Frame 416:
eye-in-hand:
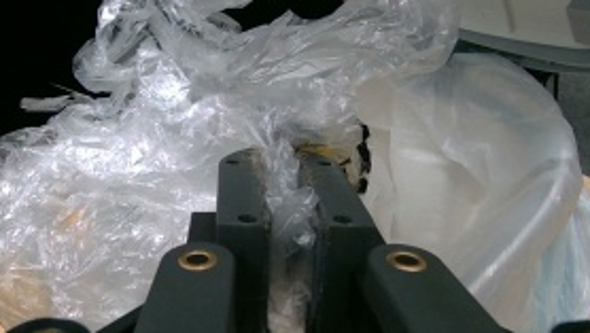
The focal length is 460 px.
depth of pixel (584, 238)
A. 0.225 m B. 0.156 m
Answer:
A.
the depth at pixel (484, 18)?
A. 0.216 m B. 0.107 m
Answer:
A.
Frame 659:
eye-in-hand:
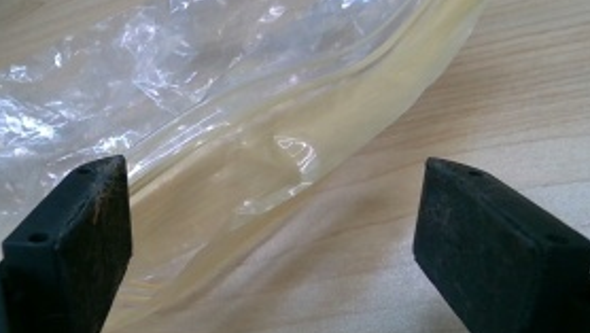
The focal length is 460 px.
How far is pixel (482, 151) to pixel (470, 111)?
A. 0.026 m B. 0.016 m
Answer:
B.
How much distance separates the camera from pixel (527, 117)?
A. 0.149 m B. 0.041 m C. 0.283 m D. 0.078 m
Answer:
A.
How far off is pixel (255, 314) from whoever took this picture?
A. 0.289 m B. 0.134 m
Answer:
B.
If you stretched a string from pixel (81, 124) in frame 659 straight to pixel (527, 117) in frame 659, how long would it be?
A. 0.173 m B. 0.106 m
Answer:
A.
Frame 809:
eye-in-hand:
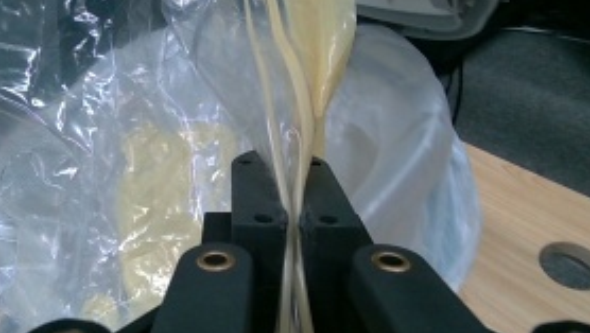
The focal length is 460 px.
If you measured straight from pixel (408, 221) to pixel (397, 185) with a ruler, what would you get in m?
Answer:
0.030 m
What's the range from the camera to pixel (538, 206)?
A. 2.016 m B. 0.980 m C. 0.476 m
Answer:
C.
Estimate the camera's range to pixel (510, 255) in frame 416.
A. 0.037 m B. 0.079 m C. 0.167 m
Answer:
C.
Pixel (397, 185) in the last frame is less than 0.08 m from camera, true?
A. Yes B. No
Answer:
B.
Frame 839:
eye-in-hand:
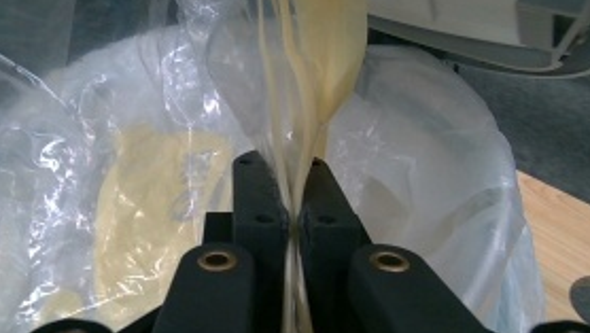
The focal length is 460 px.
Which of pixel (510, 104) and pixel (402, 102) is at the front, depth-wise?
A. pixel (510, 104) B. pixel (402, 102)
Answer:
B.
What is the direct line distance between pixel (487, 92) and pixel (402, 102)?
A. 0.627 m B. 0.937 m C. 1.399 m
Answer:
C.
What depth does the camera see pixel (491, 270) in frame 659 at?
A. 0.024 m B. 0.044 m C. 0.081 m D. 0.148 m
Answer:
C.
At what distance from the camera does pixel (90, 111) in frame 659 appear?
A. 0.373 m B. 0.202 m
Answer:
B.
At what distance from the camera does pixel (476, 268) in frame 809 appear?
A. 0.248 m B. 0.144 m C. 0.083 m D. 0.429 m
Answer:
D.
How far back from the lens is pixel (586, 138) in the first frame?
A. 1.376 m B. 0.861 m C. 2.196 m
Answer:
A.
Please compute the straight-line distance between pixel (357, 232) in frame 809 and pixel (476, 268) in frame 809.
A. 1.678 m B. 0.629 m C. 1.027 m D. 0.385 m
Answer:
D.
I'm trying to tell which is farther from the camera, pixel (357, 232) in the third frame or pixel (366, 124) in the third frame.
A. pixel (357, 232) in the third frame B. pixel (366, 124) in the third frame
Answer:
B.
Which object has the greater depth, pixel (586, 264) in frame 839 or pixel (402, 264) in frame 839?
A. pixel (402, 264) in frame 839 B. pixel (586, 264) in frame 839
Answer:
B.
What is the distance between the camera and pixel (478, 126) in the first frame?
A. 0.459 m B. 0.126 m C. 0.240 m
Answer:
C.
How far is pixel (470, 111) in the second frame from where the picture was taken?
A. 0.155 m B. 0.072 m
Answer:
A.
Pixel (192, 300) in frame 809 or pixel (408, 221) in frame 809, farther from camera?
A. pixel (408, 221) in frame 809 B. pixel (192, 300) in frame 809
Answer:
A.
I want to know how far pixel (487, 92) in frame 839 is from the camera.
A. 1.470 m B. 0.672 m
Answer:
A.
